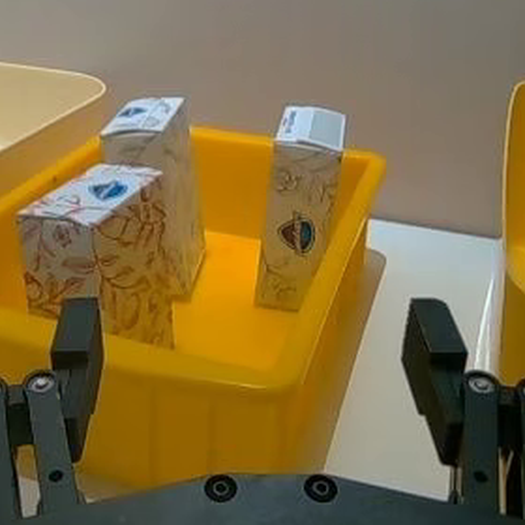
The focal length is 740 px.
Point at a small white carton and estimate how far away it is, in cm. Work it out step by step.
Location: (308, 145)
Endpoints: (288, 308), (313, 107)
Size in the image = sqrt((313 - 288)^2 + (308 - 107)^2) = 203 px
Physical size ≈ 11.1 cm
Distance from the camera = focal length * physical size / size in the image = 740 * 11.1 / 203 = 40.5 cm
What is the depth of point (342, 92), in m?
0.512
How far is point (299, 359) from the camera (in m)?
0.257
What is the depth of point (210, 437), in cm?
26.3
